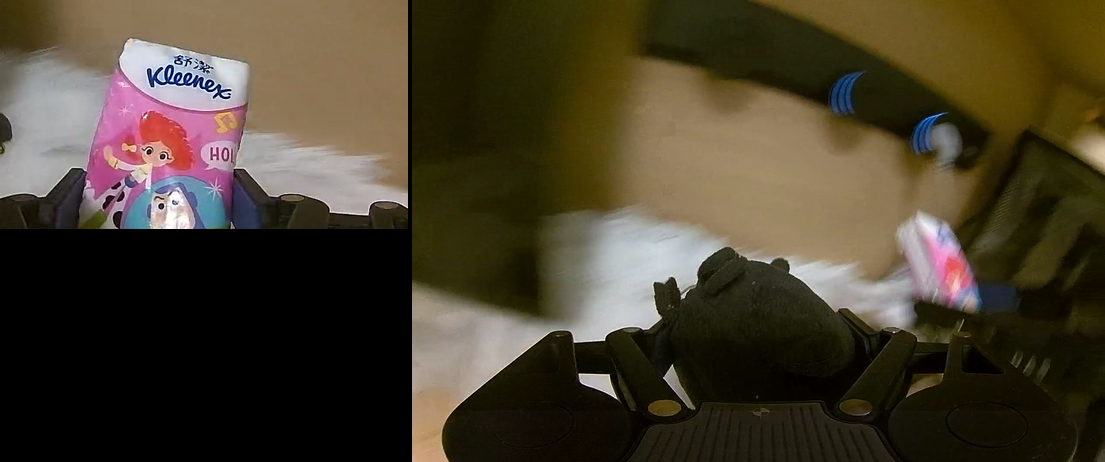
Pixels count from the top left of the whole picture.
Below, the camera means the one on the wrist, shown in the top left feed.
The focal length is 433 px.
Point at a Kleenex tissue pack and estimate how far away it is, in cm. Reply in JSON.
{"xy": [168, 166], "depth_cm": 11.8}
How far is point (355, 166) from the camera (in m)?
0.37
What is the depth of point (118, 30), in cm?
40.2
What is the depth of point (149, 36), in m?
0.40
